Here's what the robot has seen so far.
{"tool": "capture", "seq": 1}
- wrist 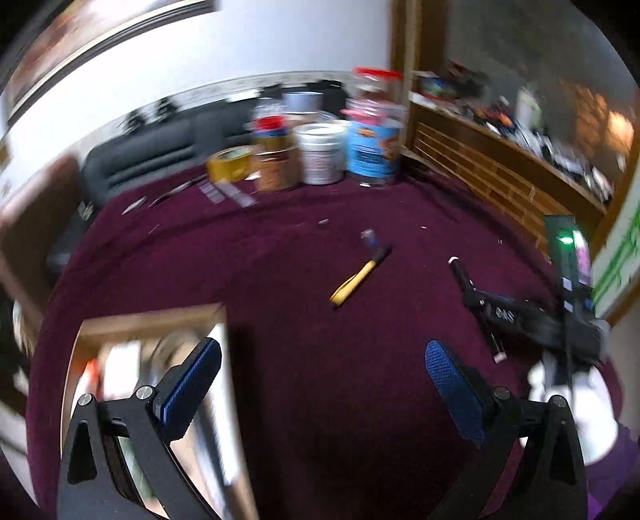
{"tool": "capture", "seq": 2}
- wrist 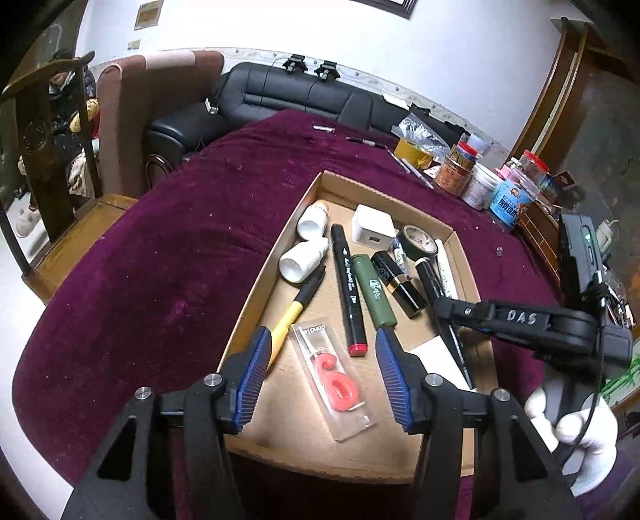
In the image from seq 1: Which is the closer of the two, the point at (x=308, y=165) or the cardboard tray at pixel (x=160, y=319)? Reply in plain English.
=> The cardboard tray at pixel (x=160, y=319), by the look of it.
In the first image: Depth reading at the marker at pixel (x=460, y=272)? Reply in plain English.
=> It's roughly 27.3 cm from the lens.
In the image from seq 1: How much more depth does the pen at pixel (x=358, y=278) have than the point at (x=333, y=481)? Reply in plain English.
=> Something like 13.5 cm.
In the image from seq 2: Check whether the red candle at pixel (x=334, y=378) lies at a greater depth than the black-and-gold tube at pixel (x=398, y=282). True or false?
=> False.
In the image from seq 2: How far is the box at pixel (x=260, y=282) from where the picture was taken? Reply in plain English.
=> Its depth is about 15.8 cm.
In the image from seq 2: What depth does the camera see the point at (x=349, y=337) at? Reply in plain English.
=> The depth is 17.6 cm.
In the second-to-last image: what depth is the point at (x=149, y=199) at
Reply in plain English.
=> About 43.3 cm from the camera.
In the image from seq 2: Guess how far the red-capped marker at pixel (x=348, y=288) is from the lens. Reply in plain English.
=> Roughly 20.0 cm from the viewpoint.
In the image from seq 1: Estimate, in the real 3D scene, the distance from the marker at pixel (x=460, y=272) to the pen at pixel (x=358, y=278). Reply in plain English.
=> It's about 13.4 cm.
